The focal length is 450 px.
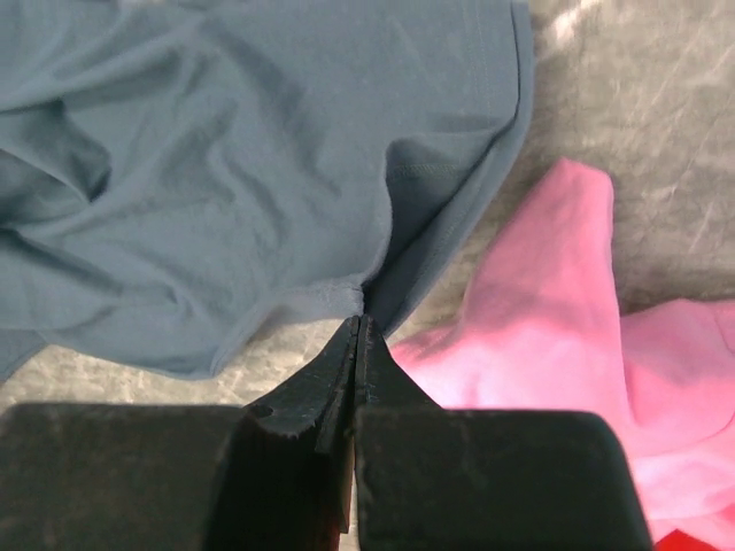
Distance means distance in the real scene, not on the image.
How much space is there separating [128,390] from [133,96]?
23.4 centimetres

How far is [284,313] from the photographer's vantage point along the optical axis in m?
0.31

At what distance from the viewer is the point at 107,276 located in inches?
13.20

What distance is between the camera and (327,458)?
0.06 metres

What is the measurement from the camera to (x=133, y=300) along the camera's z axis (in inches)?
13.17

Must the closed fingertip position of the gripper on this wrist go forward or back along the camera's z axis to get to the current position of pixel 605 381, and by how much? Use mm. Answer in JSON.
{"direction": "forward", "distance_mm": 37}

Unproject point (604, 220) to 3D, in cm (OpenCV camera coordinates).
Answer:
(11.0, -2.5, 21.6)

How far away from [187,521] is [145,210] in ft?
1.07

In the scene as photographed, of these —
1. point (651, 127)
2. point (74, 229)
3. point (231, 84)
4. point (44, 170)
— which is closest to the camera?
point (651, 127)

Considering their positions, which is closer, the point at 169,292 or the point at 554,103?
the point at 554,103

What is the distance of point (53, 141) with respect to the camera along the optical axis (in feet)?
0.98

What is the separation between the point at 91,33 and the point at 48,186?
0.366ft

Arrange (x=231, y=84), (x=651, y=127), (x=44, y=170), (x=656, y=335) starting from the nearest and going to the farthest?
(x=656, y=335), (x=651, y=127), (x=231, y=84), (x=44, y=170)

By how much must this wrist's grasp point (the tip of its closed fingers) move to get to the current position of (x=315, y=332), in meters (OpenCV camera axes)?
(-0.038, 0.023, 0.169)

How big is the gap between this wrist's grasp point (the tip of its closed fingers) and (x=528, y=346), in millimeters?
88

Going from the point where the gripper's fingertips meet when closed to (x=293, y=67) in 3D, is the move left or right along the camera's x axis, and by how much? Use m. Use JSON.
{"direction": "left", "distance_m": 0.043}

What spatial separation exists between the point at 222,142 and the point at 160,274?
110 millimetres

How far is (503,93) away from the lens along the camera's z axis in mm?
237

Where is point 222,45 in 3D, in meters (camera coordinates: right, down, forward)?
(-0.090, -0.133, 0.262)

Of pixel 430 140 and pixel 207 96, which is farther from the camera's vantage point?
pixel 207 96

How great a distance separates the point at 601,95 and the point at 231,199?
230 millimetres

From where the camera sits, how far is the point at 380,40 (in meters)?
0.25

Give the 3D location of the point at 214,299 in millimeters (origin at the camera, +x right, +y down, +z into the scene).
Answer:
(-117, 19, 326)

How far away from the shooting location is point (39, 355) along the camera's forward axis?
0.39 m

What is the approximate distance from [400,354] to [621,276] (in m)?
0.14

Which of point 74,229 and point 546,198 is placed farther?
point 74,229

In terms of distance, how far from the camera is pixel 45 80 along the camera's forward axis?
276 millimetres
